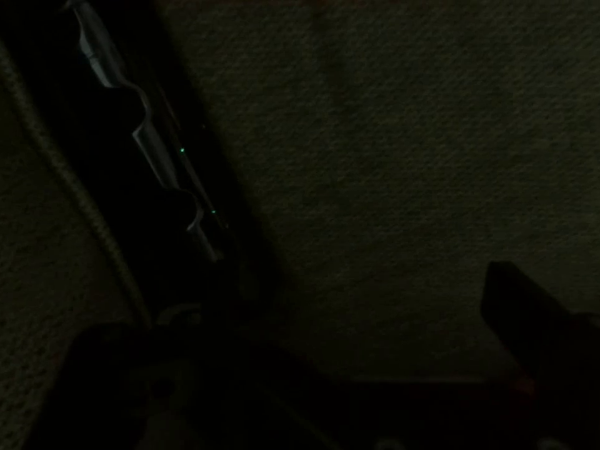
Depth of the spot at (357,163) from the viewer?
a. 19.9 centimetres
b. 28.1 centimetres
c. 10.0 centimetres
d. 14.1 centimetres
a

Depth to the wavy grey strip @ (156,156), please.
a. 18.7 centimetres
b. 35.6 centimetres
a

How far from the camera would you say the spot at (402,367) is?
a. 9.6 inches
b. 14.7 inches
a

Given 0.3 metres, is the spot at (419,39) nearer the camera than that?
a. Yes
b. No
a

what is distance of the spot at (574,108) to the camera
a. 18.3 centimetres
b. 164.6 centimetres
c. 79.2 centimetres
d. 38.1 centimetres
a

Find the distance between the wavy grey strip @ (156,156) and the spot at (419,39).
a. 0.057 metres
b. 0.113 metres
b

